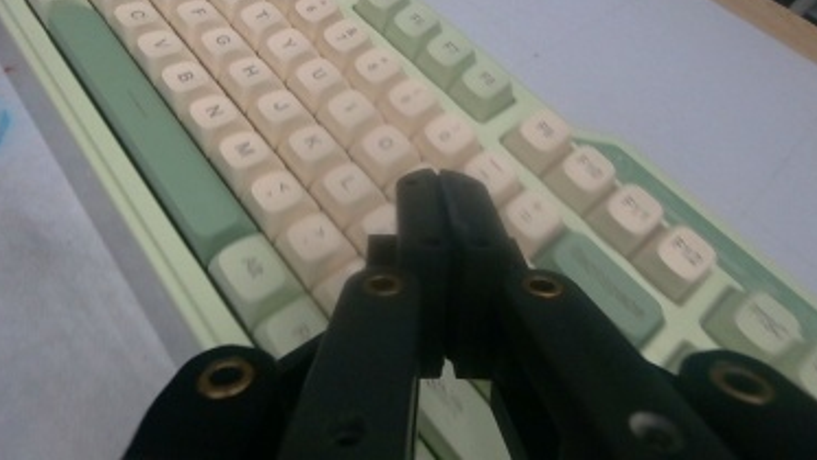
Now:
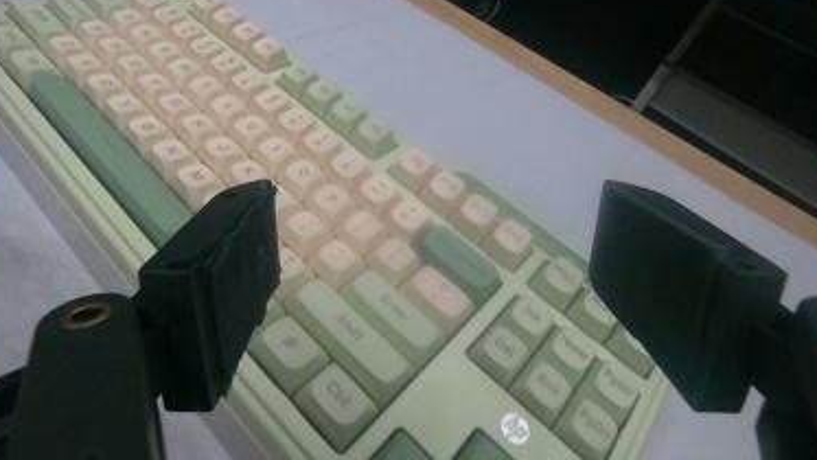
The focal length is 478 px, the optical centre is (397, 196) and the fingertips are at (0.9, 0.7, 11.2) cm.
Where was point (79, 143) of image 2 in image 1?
[102, 101]
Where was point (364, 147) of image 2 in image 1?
[470, 105]
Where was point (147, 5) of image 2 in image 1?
out of view
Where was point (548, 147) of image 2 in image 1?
[715, 93]
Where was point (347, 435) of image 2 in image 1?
out of view
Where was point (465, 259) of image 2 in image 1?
[612, 285]
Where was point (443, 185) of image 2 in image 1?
[582, 167]
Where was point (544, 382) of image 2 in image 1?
out of view
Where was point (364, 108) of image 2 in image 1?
[471, 47]
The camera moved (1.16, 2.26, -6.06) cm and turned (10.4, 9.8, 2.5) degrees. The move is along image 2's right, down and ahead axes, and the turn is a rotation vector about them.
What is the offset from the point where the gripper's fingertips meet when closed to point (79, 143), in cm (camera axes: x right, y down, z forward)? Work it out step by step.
In image 1: (102, 101)
Lens distortion: small
Corrected for the turn = (102, 101) rotated by (-10.4, -9.8, -2.5) degrees = (-21, 199)
Parallax in x = -21 - 79 = -100 px
Pixels from centre = -21 - 397 = -418 px
Depth = (focal length * move right - pixels from centre * move ahead) / parallax = (478 * 1.16 - (-418) * (-6.06)) / (-100) = (554.48 - 2533.08) / (-100) = -1978.6 / (-100) = 19.8 cm
Right of the camera = (x - centre x) * depth / focal length = (79 - 397) * 19.8 / 478 = -13.2 cm
Down from the camera = (y - centre y) * depth / focal length = (143 - 196) * 19.8 / 478 = -2.2 cm
Offset = (right, down, depth) - fingertips = (-13.2, -2.2, 19.8) - (0.9, 0.7, 11.2) = (-14.1, -2.9, 8.6) cm
Is that point where the fingertips would close? no
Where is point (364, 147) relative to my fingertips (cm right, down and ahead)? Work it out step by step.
In image 1: (470, 105)
Lens distortion: small
Corrected for the turn = (470, 105) rotated by (-10.4, -9.8, -2.5) degrees = (385, 192)
Parallax in y = 192 - 147 = 45 px
Pixels from centre = 192 - 196 = -4 px
Depth = (focal length * move down - pixels from centre * move ahead) / parallax = (478 * 2.26 - (-4) * (-6.06)) / 45 = (1080.28 - 24.24) / 45 = 1056.04 / 45 = 23.5 cm
Right of the camera = (x - centre x) * depth / focal length = (364 - 397) * 23.5 / 478 = -1.6 cm
Down from the camera = (y - centre y) * depth / focal length = (147 - 196) * 23.5 / 478 = -2.4 cm
Offset = (right, down, depth) - fingertips = (-1.6, -2.4, 23.5) - (0.9, 0.7, 11.2) = (-2.5, -3.1, 12.3) cm
Is that point where the fingertips would close? no
